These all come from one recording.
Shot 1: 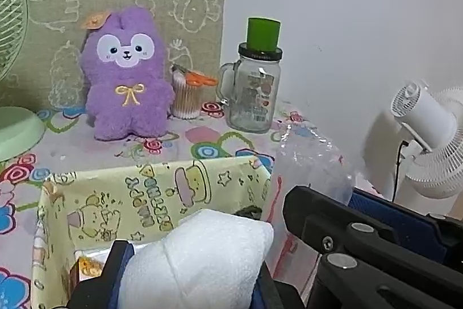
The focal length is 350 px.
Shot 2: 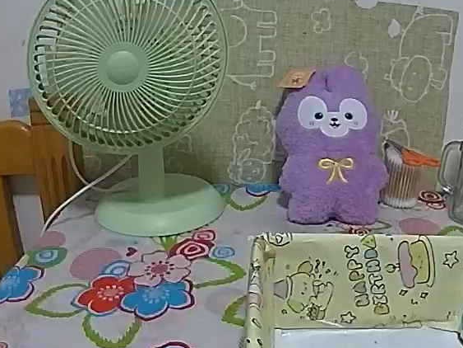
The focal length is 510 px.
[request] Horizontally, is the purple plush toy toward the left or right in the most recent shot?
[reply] right
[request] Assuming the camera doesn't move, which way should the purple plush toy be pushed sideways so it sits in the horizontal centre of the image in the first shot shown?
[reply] right
